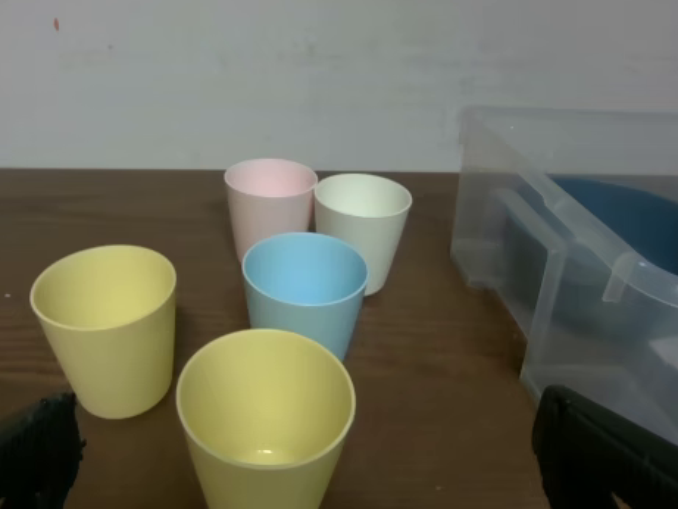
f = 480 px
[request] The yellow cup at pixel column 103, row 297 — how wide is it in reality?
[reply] 6.6 centimetres
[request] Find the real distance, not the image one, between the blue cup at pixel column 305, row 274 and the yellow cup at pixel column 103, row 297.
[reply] 12.8 centimetres
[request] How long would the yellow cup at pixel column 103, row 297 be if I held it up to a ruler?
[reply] 9.9 centimetres
